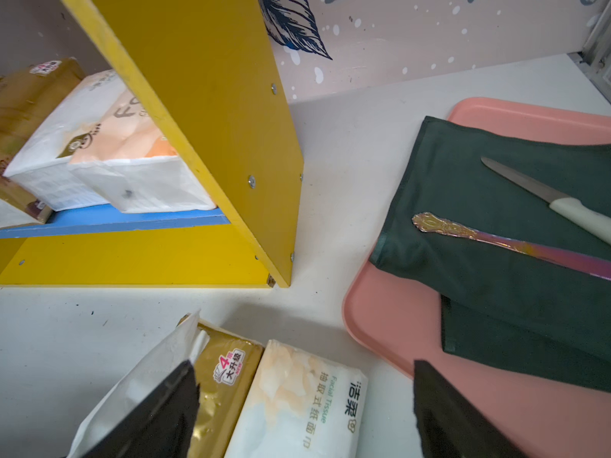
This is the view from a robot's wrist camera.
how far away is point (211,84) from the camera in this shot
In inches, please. 6 inches.
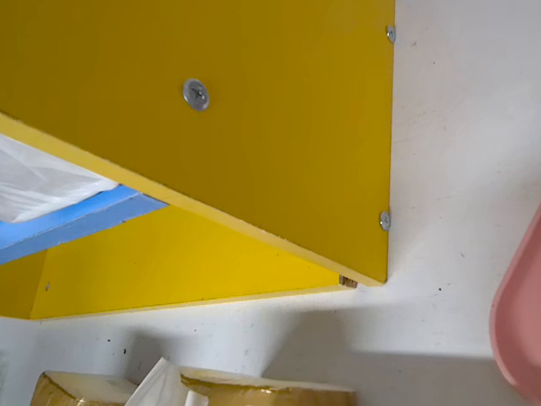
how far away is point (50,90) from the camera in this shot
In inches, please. 5 inches.
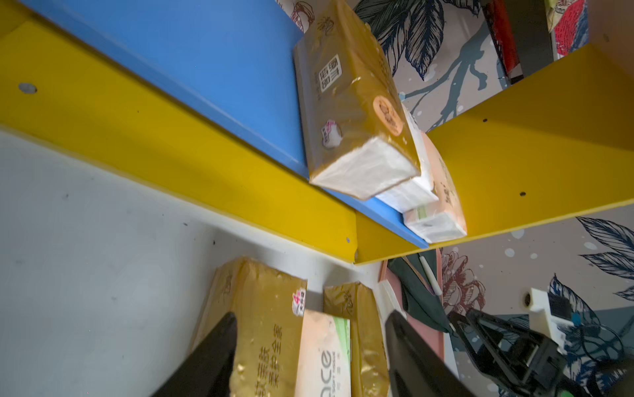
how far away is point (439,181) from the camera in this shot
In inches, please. 11 inches.
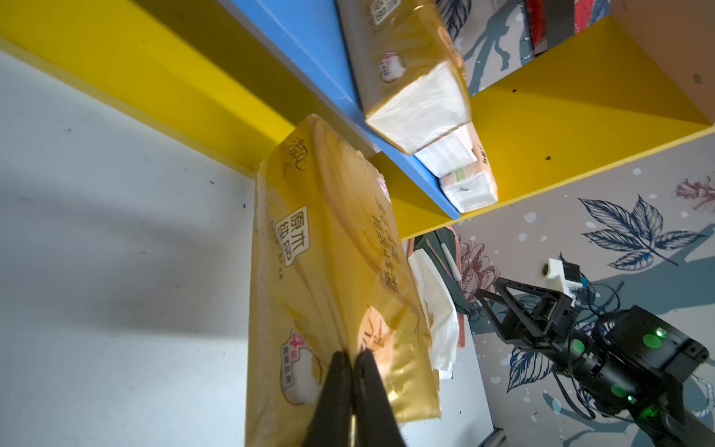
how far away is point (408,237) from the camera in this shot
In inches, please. 17 inches.
